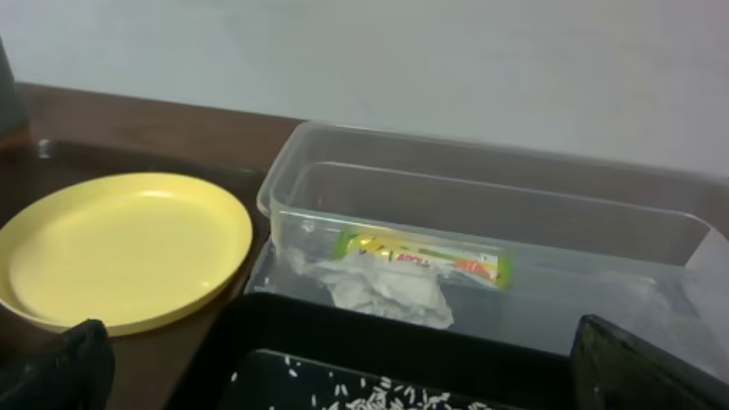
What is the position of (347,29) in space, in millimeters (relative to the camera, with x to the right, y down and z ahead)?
(-21, -210, 550)

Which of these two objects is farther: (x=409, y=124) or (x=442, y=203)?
(x=409, y=124)

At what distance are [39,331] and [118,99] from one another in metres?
0.413

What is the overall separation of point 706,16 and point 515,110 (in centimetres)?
20.8

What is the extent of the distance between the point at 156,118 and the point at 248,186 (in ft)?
0.695

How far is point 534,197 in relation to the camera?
37.7cm

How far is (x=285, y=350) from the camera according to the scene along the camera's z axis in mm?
294

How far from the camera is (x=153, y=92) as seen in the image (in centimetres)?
61.6

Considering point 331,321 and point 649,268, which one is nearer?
point 331,321

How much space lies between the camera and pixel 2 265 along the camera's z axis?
309 mm

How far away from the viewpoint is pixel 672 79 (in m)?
0.544

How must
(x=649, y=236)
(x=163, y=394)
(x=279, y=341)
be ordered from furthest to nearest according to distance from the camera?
(x=649, y=236)
(x=279, y=341)
(x=163, y=394)

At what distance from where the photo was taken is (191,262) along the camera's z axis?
1.149ft

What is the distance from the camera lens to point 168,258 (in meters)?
0.351

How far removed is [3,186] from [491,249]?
434mm

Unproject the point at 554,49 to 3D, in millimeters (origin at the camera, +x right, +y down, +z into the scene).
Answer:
(215, -177, 539)

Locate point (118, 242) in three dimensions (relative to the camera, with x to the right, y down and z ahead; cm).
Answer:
(-19.7, 3.0, 36.0)

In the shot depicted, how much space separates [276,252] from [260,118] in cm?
35.6

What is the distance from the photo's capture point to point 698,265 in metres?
0.361

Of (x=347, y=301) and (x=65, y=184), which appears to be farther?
(x=65, y=184)

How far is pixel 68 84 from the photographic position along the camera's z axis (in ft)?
2.044

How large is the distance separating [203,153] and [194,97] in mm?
147

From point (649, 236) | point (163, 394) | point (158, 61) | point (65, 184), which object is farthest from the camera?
point (158, 61)
